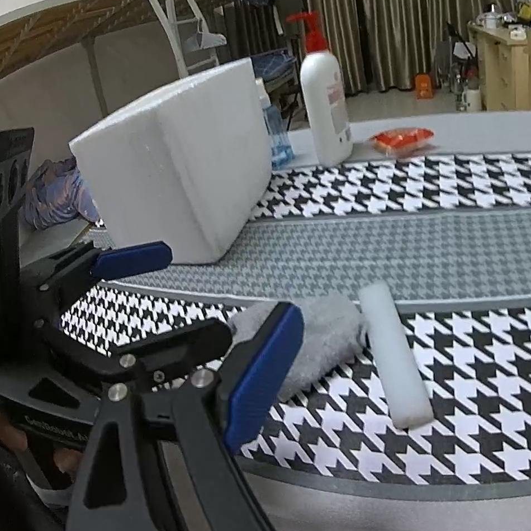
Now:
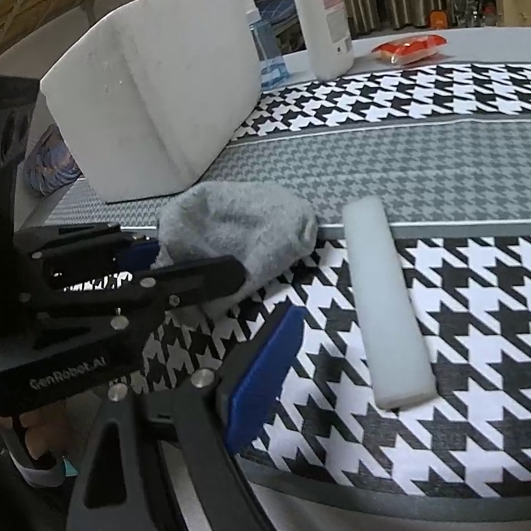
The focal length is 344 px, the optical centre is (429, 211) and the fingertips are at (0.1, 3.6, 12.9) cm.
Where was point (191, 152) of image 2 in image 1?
[220, 231]
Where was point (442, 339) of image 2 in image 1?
[435, 382]
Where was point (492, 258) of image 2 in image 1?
[470, 326]
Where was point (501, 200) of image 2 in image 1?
[476, 282]
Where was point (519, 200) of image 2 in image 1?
[490, 282]
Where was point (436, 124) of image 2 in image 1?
[426, 217]
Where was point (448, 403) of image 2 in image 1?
[441, 423]
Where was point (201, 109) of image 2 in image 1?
[228, 193]
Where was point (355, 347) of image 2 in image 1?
[375, 389]
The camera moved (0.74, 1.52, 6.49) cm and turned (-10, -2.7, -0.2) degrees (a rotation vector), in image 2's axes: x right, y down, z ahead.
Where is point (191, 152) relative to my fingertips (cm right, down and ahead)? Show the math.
Same point in image 1: (220, 231)
Lens distortion: too large to triangulate
Depth ~ 22.8 cm
Right of the camera ~ -19.3 cm
Down from the camera ~ -4.9 cm
Offset = (right, down, depth) - fingertips = (-19.3, -4.9, 22.8) - (0.1, 3.6, 12.9) = (-19.4, -8.5, 9.9) cm
Between the fingers? no
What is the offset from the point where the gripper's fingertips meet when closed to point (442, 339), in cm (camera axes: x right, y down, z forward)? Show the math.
Same point in image 1: (435, 382)
Lens distortion: too large to triangulate
Depth ~ 12.9 cm
Right of the camera ~ 0.5 cm
Down from the camera ~ 5.0 cm
Offset = (right, down, depth) - fingertips = (0.5, 5.0, 12.9) - (0.1, 3.6, 12.9) = (0.4, 1.4, 0.0) cm
Between the fingers? maybe
